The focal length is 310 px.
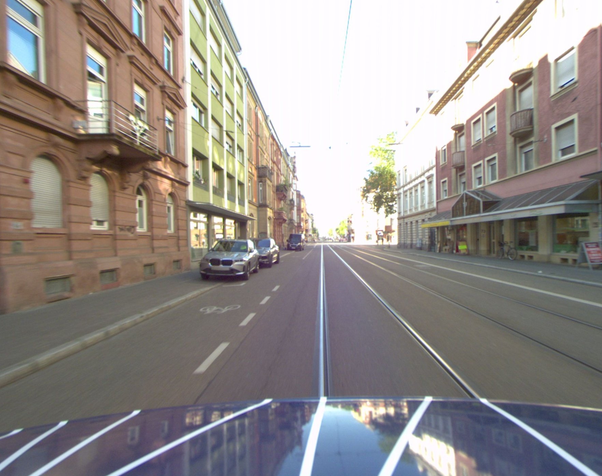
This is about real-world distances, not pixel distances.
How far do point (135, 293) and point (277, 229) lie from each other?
35.0 meters

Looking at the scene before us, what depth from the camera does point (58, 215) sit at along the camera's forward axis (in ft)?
28.6

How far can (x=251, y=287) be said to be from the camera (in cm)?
1141

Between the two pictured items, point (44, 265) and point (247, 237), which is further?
point (247, 237)

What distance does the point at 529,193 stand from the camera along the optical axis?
52.2ft

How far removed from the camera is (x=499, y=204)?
59.1ft

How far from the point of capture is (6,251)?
719cm

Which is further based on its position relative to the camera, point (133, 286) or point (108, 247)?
point (133, 286)

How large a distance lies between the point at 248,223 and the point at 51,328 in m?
22.3

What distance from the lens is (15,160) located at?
7.40 m

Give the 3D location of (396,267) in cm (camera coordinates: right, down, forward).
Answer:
(530, 162, 1665)

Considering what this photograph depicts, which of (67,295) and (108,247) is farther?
(108,247)

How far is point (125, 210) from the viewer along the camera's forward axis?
11.2 metres

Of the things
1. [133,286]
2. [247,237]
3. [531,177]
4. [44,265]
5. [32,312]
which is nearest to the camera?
[32,312]

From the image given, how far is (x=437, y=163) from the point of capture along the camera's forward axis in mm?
29245

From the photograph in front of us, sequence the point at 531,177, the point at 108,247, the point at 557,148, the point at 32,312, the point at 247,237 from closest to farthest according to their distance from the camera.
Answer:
the point at 32,312 < the point at 108,247 < the point at 557,148 < the point at 531,177 < the point at 247,237

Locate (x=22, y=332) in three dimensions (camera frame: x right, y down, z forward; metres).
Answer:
(-5.13, 1.75, 6.17)

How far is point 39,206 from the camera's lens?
8.24 m

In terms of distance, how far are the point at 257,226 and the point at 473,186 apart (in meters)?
20.2

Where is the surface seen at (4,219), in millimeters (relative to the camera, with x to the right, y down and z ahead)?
(-6242, -386, 7110)

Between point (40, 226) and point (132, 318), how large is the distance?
364cm

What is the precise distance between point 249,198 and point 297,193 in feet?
161

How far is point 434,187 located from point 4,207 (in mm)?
30421
